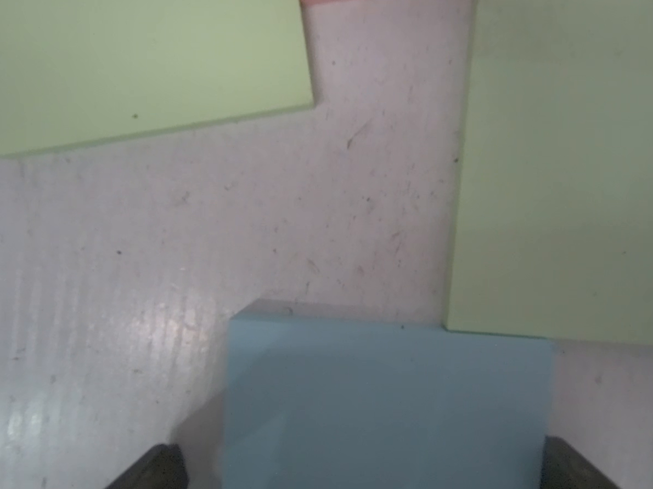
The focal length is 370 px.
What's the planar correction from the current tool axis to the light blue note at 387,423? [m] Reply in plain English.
Shift it 0.010m to the right and 0.015m up.
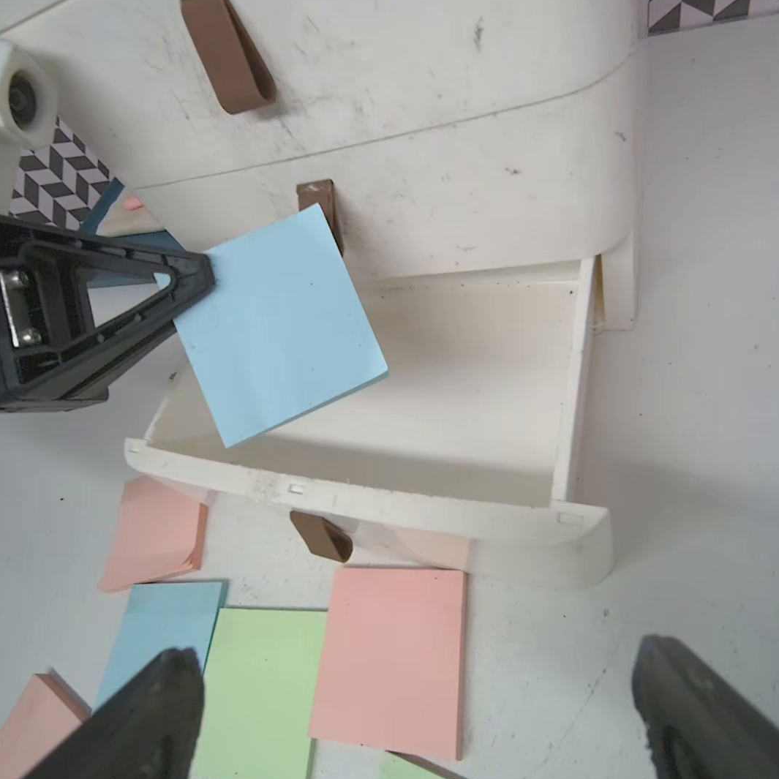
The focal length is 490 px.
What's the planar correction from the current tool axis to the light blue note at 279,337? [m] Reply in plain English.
Shift it 0.047m to the left and 0.007m up.
